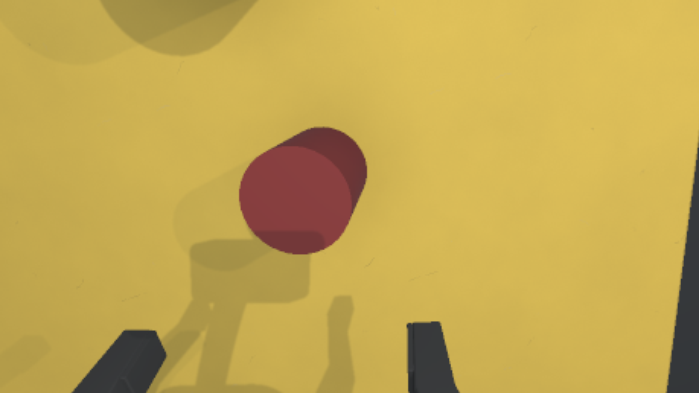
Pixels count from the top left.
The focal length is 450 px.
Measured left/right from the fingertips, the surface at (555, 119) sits one hundred thirteen millimetres right.
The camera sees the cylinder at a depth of one hundred eighty-five millimetres.
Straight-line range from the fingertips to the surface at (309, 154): eighty-two millimetres.
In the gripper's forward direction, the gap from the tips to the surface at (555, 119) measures one hundred thirty-nine millimetres.
